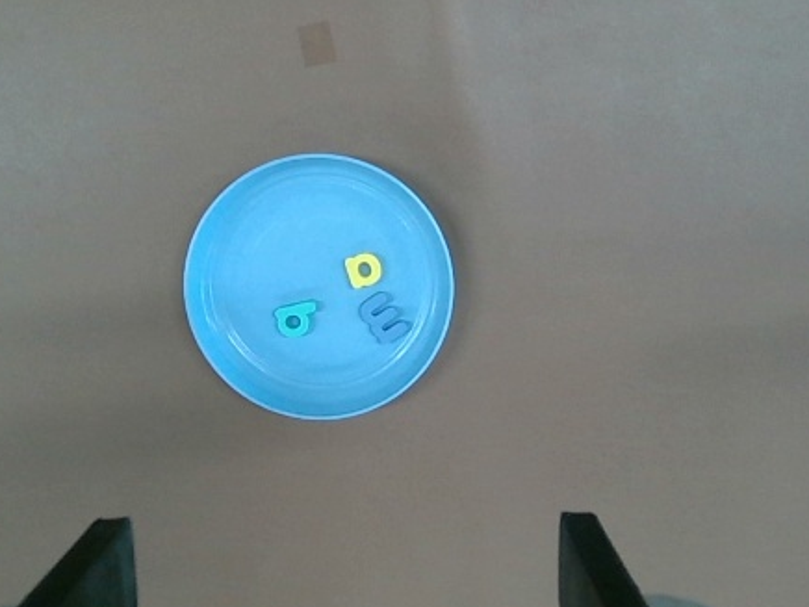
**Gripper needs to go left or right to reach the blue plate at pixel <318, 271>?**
Left

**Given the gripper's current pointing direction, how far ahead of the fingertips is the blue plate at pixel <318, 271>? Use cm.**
38.4 centimetres

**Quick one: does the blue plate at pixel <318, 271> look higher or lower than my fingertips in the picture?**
Higher

